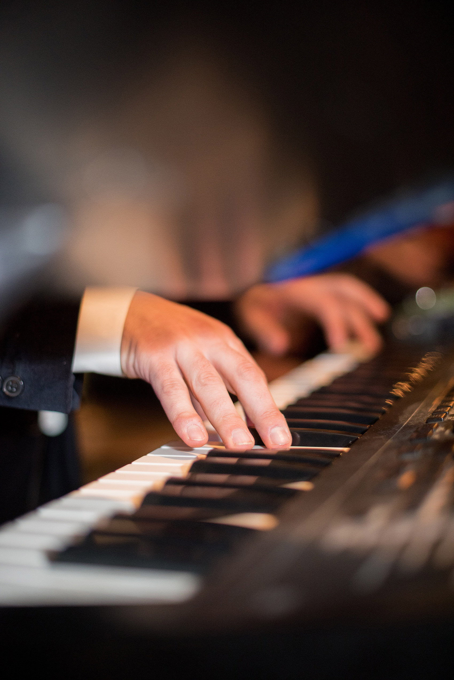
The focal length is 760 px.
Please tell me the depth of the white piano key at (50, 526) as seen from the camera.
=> 14.3 in.
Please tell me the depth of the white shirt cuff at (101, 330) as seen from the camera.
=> 23.5 in.
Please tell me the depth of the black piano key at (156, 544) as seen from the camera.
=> 13.7 in.
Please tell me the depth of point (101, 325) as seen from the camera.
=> 23.5 in.
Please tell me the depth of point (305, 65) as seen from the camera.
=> 32.8 in.
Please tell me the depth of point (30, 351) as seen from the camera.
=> 21.8 in.
